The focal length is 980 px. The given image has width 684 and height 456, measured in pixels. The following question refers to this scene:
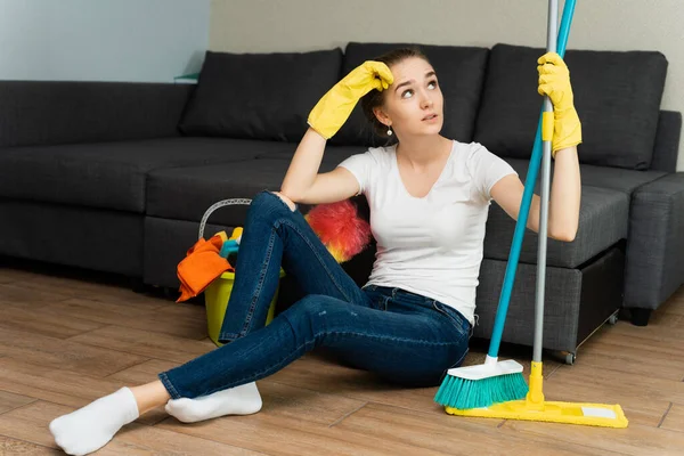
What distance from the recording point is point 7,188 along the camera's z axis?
312 cm

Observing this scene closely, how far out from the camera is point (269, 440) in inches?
72.3

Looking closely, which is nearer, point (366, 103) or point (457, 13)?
point (366, 103)

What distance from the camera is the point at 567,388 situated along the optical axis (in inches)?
87.5

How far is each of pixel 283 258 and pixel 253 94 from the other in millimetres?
1845

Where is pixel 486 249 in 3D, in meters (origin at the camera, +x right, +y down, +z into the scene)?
(0.35, 0.05, 2.40)

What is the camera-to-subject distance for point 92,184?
2963mm

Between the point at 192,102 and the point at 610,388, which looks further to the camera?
the point at 192,102

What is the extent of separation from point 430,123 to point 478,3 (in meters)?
1.77

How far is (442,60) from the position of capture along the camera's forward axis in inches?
139

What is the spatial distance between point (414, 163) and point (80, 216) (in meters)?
1.27

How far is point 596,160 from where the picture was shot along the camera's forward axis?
3240mm

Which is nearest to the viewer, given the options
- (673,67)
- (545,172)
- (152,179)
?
(545,172)

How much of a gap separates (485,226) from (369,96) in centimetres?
40

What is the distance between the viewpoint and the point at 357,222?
2365mm

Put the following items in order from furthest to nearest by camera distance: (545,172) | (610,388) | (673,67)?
(673,67)
(610,388)
(545,172)

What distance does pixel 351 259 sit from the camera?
251 cm

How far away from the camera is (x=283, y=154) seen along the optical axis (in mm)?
3373

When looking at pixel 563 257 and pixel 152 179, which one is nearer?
pixel 563 257

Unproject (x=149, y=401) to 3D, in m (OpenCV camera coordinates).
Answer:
(-0.35, 0.32, 1.82)

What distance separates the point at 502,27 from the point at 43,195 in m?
1.78

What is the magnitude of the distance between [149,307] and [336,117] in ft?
3.28

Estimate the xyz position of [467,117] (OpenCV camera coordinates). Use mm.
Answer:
(441, -385, 3445)
